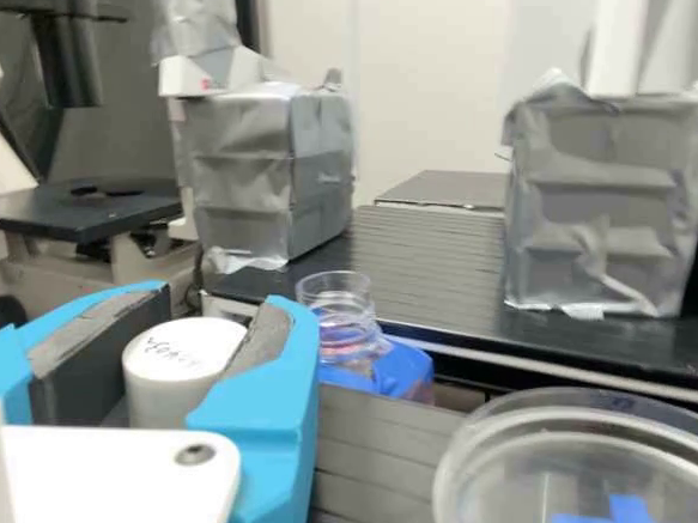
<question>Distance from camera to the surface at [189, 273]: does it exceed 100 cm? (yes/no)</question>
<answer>No</answer>
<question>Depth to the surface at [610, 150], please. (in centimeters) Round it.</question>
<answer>25 cm from the camera.</answer>
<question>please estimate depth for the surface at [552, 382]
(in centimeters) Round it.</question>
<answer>Depth: 25 cm.</answer>
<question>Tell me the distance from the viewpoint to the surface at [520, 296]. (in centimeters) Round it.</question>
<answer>28 cm from the camera.</answer>
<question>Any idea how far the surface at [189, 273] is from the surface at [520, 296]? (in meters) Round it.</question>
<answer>0.30 m or so.</answer>
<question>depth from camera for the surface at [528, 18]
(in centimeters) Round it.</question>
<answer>Roughly 47 cm from the viewpoint.</answer>
